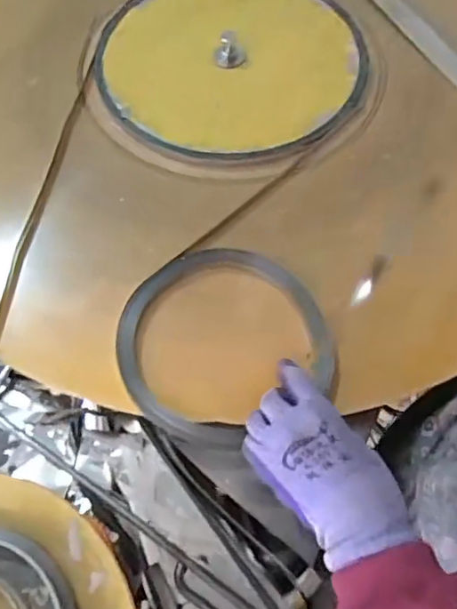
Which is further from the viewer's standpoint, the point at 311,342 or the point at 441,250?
the point at 441,250

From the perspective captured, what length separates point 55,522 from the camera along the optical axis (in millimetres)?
433

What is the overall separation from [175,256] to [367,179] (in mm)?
217

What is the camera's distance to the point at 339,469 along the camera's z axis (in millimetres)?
375

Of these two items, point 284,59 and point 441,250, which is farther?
point 284,59

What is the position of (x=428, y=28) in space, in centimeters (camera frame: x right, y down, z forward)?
(24.9, -34.7, 70.0)

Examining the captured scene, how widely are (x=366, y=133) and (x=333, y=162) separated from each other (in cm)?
5.5

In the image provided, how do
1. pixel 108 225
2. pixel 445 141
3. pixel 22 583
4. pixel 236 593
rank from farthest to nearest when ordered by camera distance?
pixel 445 141 → pixel 108 225 → pixel 236 593 → pixel 22 583

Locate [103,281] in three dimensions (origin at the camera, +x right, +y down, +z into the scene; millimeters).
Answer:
(-121, -23, 526)

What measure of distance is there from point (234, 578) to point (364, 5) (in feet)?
2.172

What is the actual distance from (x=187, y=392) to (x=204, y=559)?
0.137m

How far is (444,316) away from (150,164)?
0.325 metres

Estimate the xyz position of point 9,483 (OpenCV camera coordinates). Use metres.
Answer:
(-0.178, 0.143, 0.447)

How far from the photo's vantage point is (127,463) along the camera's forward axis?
50.7 cm

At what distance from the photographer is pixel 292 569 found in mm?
476

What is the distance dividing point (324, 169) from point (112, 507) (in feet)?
1.261

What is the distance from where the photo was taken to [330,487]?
373 mm

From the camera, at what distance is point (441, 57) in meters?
0.675

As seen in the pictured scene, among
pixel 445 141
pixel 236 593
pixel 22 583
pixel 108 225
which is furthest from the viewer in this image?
pixel 445 141

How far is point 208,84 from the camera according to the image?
0.645 meters

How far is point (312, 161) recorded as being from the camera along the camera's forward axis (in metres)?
0.577

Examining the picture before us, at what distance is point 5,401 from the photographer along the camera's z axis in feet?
1.730

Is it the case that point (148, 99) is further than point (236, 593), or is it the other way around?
point (148, 99)
